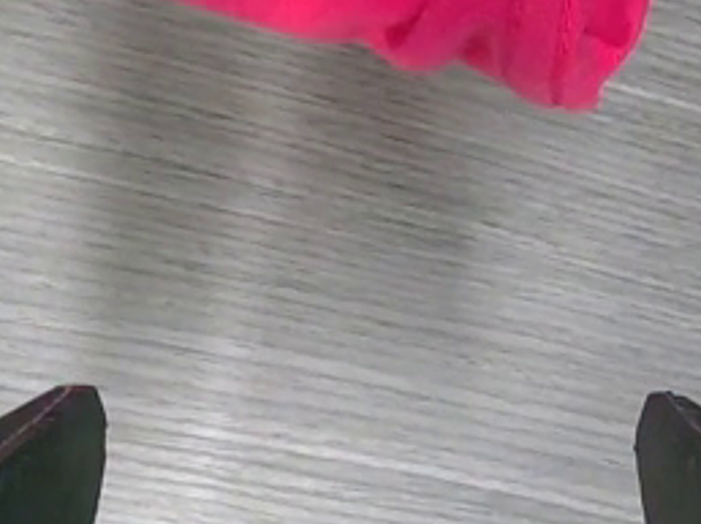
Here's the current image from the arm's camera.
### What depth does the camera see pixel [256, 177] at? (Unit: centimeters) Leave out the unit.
21.5

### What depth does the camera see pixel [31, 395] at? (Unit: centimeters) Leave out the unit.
22.0

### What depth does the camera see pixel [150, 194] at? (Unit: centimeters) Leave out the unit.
21.3

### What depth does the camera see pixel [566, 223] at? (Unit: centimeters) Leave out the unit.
22.3

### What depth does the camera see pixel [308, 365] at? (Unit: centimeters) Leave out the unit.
22.4

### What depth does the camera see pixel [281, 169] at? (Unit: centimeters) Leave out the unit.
21.5

